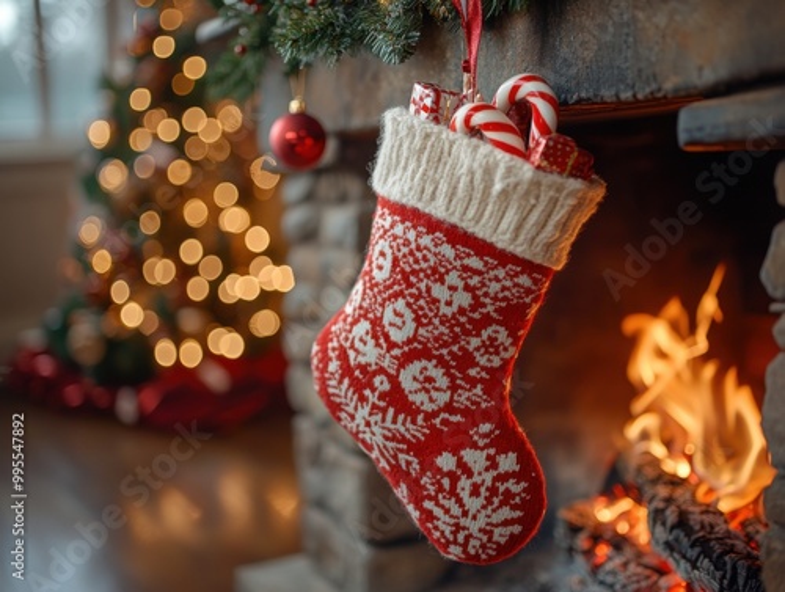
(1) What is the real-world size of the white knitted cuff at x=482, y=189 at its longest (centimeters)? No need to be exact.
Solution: About 20 cm, I think.
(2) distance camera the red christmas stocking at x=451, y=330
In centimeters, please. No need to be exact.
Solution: Depth: 137 cm.
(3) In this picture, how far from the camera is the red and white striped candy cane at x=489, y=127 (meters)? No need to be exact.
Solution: Roughly 1.32 m.
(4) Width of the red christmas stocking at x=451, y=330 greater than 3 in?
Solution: Yes
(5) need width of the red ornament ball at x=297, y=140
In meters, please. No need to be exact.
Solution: Roughly 0.06 m.
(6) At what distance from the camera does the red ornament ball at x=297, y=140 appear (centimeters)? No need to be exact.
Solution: Somewhere near 168 cm.
